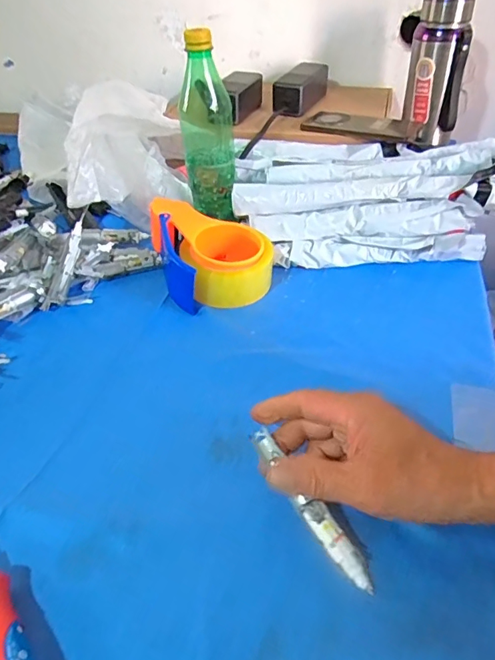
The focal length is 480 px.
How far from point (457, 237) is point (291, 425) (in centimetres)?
32.8

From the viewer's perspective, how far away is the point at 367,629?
0.28 metres

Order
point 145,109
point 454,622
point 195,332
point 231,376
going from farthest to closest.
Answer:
1. point 145,109
2. point 195,332
3. point 231,376
4. point 454,622

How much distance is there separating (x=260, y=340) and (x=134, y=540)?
0.698 feet

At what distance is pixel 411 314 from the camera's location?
1.655ft

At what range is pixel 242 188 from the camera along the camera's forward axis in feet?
1.92

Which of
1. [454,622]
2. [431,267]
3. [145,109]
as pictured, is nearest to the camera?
[454,622]

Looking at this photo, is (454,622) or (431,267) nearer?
(454,622)

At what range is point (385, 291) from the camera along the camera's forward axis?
1.743 ft

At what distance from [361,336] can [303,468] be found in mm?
197

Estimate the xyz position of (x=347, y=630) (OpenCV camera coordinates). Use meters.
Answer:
(0.059, 0.177, 0.285)

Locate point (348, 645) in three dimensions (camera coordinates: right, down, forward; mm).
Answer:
(58, 182, 280)

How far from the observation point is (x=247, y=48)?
86.1 cm

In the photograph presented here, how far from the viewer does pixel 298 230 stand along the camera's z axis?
1.862 feet

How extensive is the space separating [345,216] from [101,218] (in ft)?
1.16

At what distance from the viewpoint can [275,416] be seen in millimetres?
357

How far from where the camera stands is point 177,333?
50.1 centimetres

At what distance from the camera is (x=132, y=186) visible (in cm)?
64.7

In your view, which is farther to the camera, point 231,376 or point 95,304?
point 95,304

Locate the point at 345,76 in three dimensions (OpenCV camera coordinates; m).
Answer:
(0.177, -0.455, 0.850)

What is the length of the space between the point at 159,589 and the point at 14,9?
1090 millimetres

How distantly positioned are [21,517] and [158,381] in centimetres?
15.5

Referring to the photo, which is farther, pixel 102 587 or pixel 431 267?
pixel 431 267
